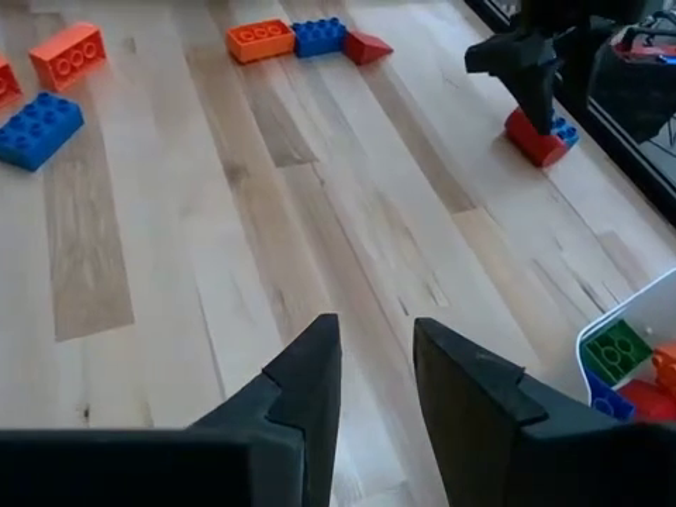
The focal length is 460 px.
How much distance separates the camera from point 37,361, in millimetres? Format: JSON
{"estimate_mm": 272}
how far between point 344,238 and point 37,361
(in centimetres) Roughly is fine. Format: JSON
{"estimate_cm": 22}
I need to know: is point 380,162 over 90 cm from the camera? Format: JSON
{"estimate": false}
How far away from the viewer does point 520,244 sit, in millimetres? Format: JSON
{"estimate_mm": 397}
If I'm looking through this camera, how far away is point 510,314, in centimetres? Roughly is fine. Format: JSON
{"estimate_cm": 35}
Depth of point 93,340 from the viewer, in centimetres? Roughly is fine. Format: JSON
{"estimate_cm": 29}
